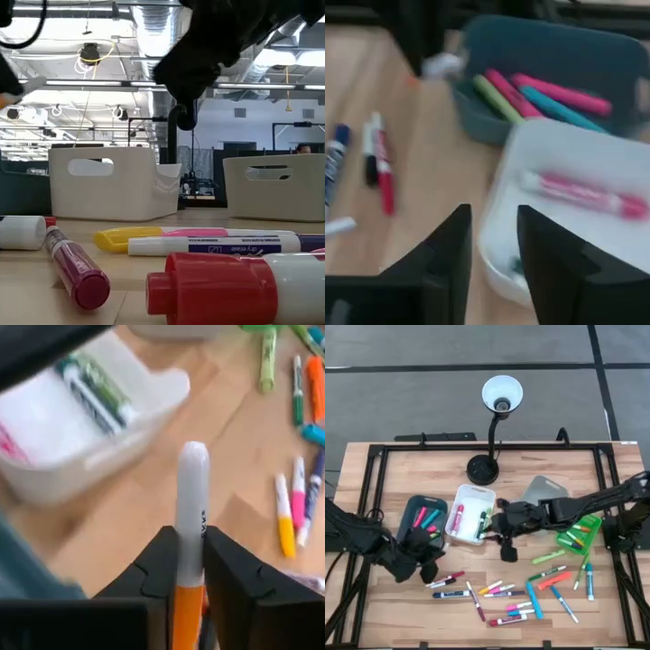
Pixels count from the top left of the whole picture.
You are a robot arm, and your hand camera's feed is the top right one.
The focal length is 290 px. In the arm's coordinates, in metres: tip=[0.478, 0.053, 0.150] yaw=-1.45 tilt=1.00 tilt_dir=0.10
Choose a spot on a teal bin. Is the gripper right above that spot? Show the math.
Teal bin: pixel (557, 45)
Where the gripper would land: (473, 304)
Gap right in the image ~ 0.099 m
Gap up in the image ~ 0.272 m
Image right, in the arm's axes = (cos(yaw), sin(yaw)) = (cos(-1.45), sin(-1.45)) = (0.121, -0.993)
Image up, in the arm's axes = (-sin(yaw), cos(yaw)) = (0.993, 0.121)
Move = gap right * image right + gap up * image up = 0.099 * (0.121, -0.993) + 0.272 * (0.993, 0.121) = (0.282, -0.065) m
Goal = tip + move = (0.478, 0.053) + (0.282, -0.065) = (0.760, -0.012) m
Distance to move = sqrt(0.282**2 + (-0.065)**2) = 0.289 m
Lined up (within 0.02 m)? 0.289 >= 0.02, so no
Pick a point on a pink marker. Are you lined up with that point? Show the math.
Pink marker: pixel (583, 195)
Where the gripper would land: (473, 304)
Gap right in the image ~ 0.102 m
Gap up in the image ~ 0.090 m
Image right, in the arm's axes = (cos(yaw), sin(yaw)) = (cos(-1.45), sin(-1.45)) = (0.121, -0.993)
Image up, in the arm's axes = (-sin(yaw), cos(yaw)) = (0.993, 0.121)
Move = gap right * image right + gap up * image up = 0.102 * (0.121, -0.993) + 0.090 * (0.993, 0.121) = (0.102, -0.090) m
Goal = tip + move = (0.478, 0.053) + (0.102, -0.090) = (0.580, -0.037) m
Distance to move = sqrt(0.102**2 + (-0.090)**2) = 0.136 m
Lined up (within 0.02 m)? 0.136 >= 0.02, so no
